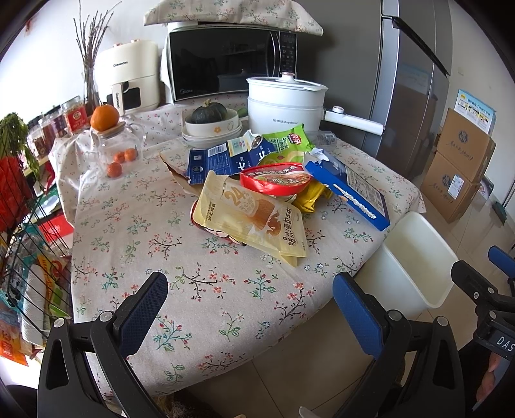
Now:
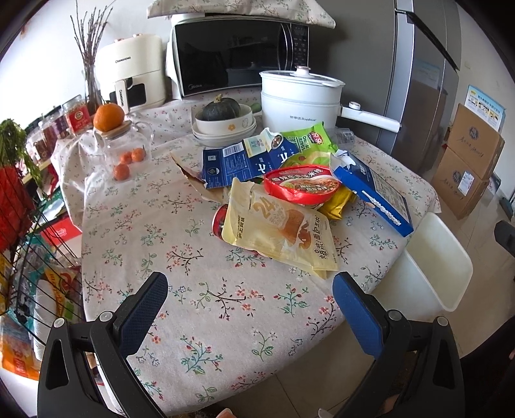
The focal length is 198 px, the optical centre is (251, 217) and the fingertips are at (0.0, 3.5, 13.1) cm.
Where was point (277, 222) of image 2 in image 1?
[246, 210]
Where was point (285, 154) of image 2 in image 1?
[262, 153]
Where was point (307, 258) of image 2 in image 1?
[275, 243]
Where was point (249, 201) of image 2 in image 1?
[221, 191]
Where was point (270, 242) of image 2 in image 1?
[237, 226]
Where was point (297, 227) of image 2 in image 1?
[267, 216]
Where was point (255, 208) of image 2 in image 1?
[226, 196]
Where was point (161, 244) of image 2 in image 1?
[145, 233]
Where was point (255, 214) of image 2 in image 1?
[226, 201]
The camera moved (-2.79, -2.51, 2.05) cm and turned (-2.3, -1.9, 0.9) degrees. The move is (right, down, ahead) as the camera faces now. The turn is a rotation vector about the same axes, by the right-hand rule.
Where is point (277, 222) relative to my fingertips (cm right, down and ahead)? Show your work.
Same point in image 1: (246, 210)
Lens distortion: small
Corrected for the turn = (246, 210) rotated by (2.3, 1.9, -0.9) degrees = (252, 202)
Disparity in x = 252 − 277 = -25 px
Pixels from centre = 252 − 251 = 1 px
Depth = (focal length × move right − pixels from centre × move ahead) / disparity = (198 × (-2.79) − 1 × 2.05) / (-25) = (-552.42 − 2.05) / (-25) = -554.47 / (-25) = 22.2 cm
Right of the camera = (x − centre x) × depth / focal length = (277 − 251) × 22.2 / 198 = 2.9 cm
Down from the camera = (y − centre y) × depth / focal length = (222 − 217) × 22.2 / 198 = 0.6 cm
From the fingertips = (right, down, depth) − fingertips = (2.9, 0.6, 22.2) − (0.0, 3.5, 13.1) = (2.9, -2.9, 9.1) cm
If I closed now, would that point be between the fingertips? no
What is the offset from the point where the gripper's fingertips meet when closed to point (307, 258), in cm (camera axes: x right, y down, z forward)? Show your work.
Same point in image 1: (275, 243)
Lens distortion: too large to triangulate
Estimated depth ≈ 21.5 cm
Right of the camera ≈ 6.4 cm
Down from the camera ≈ 4.6 cm
From the fingertips = (right, down, depth) − fingertips = (6.4, 4.6, 21.5) − (0.0, 3.5, 13.1) = (6.4, 1.1, 8.4) cm
If I closed now, would that point be between the fingertips? no
